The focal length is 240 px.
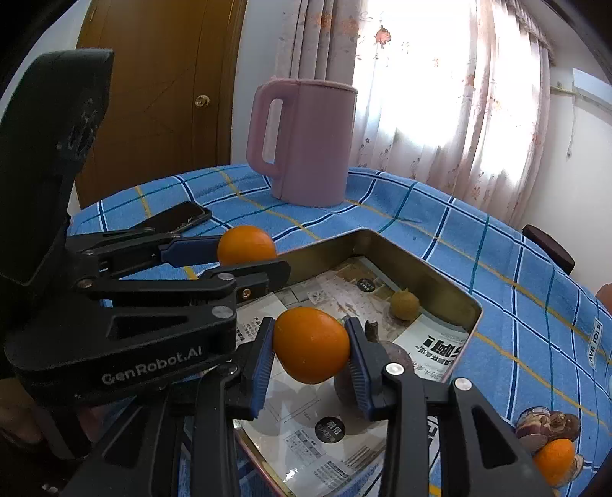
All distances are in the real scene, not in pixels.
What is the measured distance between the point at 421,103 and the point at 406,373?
1282 mm

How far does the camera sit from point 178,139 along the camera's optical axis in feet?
2.54

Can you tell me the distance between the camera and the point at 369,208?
0.40m

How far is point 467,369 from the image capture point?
0.509 ft

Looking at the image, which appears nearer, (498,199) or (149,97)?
(149,97)

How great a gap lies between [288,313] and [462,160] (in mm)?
1460

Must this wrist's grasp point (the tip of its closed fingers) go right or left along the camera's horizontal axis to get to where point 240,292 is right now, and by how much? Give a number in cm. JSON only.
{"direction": "left", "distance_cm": 3.1}

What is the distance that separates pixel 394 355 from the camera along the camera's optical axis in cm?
11.5

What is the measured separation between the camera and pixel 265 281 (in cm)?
11.1

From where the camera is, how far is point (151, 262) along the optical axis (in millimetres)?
120

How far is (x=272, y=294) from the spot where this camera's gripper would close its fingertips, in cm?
8.4

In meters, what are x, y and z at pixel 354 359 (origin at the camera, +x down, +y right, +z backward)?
(0.040, 0.019, -0.091)

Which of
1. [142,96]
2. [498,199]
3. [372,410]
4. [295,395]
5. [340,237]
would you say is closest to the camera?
[372,410]

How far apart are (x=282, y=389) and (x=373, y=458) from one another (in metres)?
0.08

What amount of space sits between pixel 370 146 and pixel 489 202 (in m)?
1.23

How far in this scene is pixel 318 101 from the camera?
0.956 ft

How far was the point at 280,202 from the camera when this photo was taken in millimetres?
383

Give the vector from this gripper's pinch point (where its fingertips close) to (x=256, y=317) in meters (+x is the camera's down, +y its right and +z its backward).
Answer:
(0.008, -0.044, -0.055)

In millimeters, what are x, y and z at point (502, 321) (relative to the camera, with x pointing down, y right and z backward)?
(69, 231, -202)

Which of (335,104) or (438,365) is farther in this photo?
(335,104)

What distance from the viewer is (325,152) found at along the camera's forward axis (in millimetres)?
342

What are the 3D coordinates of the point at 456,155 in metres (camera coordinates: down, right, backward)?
(-0.615, 0.844, -1.041)

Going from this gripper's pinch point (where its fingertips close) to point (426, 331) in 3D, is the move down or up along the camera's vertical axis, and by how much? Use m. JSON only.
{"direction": "down", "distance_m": 0.025}

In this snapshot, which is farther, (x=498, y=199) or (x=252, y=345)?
(x=498, y=199)

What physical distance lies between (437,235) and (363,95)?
2.741ft

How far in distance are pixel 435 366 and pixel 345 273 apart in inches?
5.09

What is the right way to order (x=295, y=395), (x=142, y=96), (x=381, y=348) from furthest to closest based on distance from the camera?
(x=142, y=96), (x=295, y=395), (x=381, y=348)
